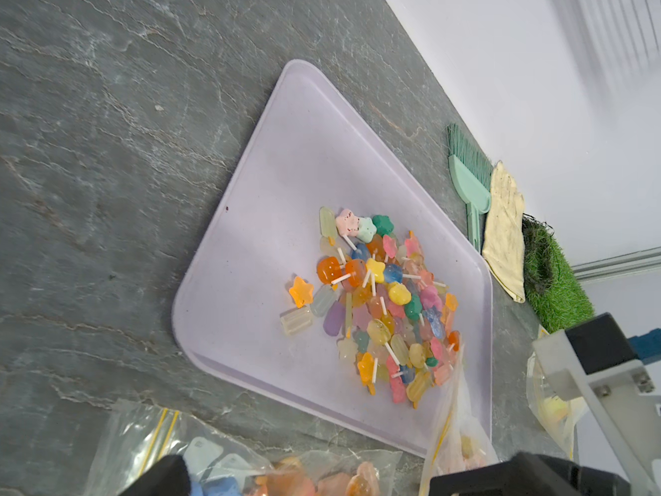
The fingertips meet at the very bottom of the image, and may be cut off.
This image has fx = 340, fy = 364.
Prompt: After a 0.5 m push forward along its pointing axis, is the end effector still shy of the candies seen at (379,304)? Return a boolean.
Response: false

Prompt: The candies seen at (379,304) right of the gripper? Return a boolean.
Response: true

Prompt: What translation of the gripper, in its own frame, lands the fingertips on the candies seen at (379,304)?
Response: 0.036 m right, 0.057 m down, 0.188 m forward

